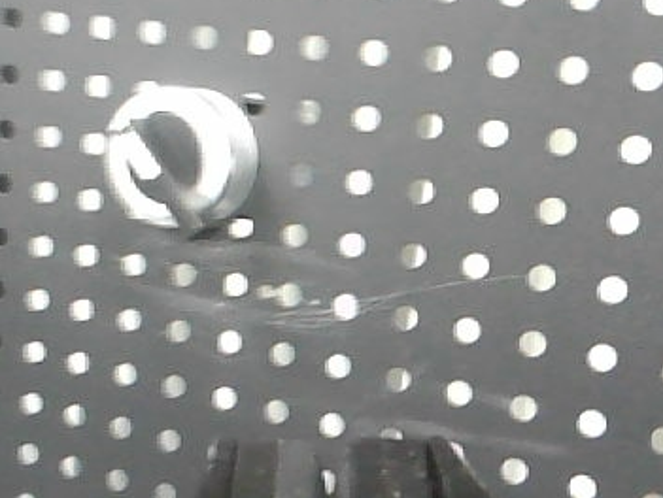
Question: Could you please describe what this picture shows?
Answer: A shiny, round, silver-coloured piece is mounted on a grey panel full of round holes, with dark gripper fingers visible at the bottom edge.

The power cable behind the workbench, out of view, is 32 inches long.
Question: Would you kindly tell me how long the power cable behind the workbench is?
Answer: The power cable is 32 inches long.

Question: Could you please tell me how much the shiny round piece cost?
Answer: Sorry, the photo can't show its price.

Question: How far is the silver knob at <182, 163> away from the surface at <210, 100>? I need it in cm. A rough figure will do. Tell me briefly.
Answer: About 2 cm.

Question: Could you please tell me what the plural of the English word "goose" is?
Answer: The plural of "goose" is "geese".

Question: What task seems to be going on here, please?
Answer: A gripper seems to be approaching a perforated panel, perhaps to grasp or turn the round piece on it.

